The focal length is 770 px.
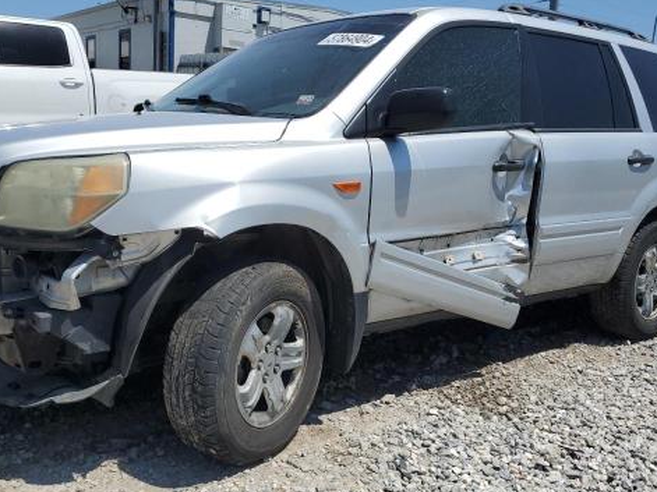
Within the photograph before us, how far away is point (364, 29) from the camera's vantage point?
3826 mm

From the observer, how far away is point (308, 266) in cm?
332

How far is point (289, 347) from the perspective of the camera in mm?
3154

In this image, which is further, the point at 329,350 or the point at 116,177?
the point at 329,350

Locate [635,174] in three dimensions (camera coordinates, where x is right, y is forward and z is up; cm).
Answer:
(188, 478, 43)

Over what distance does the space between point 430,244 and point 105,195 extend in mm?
1629

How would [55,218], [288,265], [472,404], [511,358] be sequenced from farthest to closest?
[511,358], [472,404], [288,265], [55,218]

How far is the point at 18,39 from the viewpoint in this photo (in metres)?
8.57

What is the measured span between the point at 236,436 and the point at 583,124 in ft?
9.17

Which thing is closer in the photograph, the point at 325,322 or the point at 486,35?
the point at 325,322

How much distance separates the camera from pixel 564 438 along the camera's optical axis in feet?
12.0

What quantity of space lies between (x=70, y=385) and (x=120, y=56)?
1627cm

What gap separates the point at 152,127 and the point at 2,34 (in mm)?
6490

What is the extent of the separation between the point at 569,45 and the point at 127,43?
14.5 meters

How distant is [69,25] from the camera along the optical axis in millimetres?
9097

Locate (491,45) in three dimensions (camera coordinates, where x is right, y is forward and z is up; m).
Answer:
(0.86, 4.11, 1.06)

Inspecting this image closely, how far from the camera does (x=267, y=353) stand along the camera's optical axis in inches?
121

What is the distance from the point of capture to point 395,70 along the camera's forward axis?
3.53 metres

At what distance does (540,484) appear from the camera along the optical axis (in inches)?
125

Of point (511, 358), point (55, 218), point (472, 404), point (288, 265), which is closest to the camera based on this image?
point (55, 218)

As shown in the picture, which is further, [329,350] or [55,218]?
[329,350]

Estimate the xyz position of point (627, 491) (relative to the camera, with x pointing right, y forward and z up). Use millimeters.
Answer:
(1223, 3184, -1007)

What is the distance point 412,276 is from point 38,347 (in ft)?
5.36
